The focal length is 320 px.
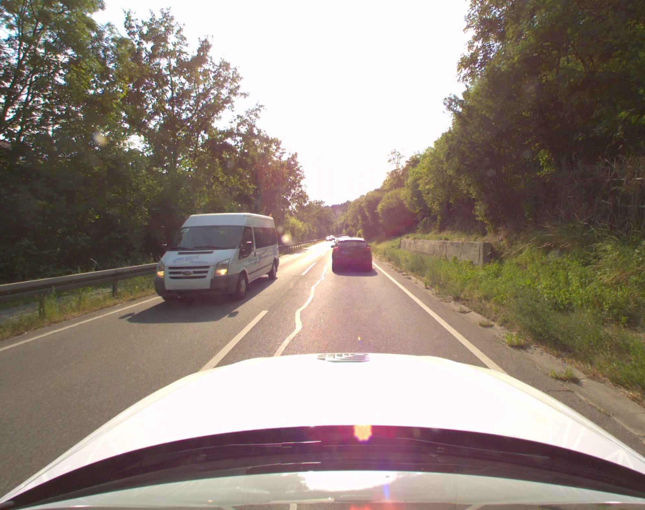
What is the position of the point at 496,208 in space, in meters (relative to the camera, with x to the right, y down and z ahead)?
(7.46, -1.97, 13.03)

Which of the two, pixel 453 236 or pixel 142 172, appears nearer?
pixel 142 172

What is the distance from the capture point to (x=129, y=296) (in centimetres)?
871

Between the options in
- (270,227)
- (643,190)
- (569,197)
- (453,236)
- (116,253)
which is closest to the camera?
(643,190)

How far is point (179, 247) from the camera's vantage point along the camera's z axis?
20.4 metres

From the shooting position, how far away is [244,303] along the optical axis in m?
7.54

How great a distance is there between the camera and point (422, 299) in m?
7.21

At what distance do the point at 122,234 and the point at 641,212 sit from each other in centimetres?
1585

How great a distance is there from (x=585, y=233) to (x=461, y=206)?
11644mm

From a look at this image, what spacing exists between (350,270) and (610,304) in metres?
9.62

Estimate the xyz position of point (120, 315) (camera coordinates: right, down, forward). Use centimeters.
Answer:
(-401, 118, 666)

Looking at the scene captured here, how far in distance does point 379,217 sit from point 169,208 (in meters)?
29.5

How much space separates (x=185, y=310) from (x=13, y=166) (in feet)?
35.5

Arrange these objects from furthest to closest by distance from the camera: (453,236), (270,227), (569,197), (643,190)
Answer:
1. (453,236)
2. (270,227)
3. (569,197)
4. (643,190)

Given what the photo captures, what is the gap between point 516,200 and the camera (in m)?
11.3

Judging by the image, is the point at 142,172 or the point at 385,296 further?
the point at 142,172

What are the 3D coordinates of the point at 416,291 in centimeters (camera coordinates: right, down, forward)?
(253, 95, 835)

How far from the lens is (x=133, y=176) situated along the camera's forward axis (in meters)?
13.0

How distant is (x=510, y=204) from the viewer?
1171 cm

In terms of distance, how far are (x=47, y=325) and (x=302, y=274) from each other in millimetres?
7796

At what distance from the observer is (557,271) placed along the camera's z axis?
6.89 meters

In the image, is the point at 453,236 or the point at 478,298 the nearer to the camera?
the point at 478,298

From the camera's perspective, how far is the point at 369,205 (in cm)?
4776
